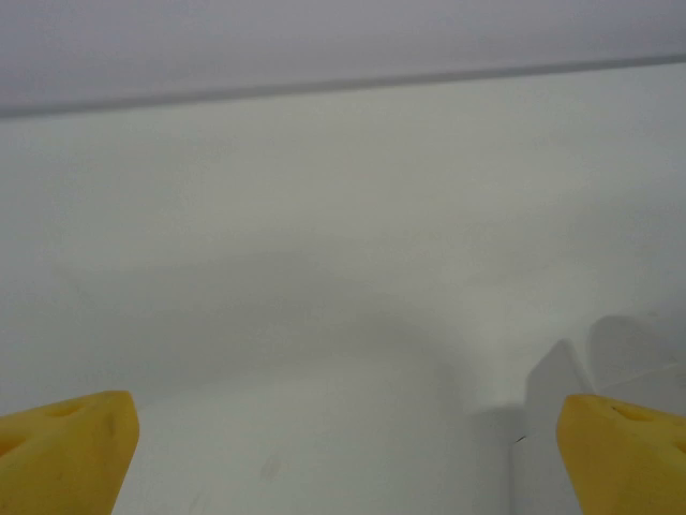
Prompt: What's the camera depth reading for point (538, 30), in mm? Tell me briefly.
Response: Point (538, 30) sits about 515 millimetres away.

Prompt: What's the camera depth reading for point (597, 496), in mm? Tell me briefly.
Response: Point (597, 496) sits about 80 millimetres away.

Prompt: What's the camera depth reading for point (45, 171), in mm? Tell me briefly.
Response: Point (45, 171) sits about 408 millimetres away.

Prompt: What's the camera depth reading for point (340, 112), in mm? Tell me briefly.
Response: Point (340, 112) sits about 482 millimetres away.

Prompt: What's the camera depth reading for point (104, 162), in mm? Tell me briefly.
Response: Point (104, 162) sits about 419 millimetres away.

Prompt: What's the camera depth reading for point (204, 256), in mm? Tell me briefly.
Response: Point (204, 256) sits about 367 millimetres away.

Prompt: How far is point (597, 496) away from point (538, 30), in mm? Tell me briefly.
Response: Approximately 578 millimetres.

